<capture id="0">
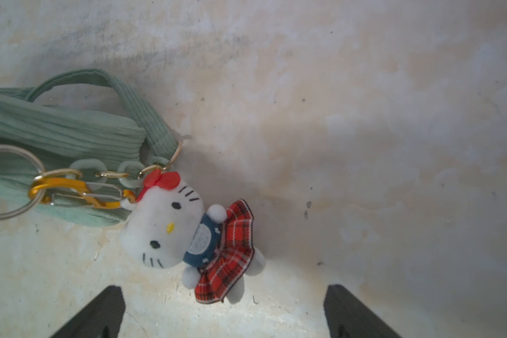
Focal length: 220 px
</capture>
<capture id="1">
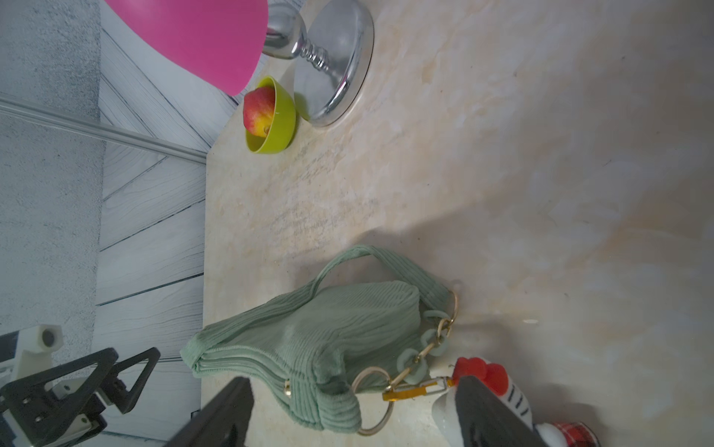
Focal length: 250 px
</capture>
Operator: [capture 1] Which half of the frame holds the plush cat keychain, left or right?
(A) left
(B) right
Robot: (B)
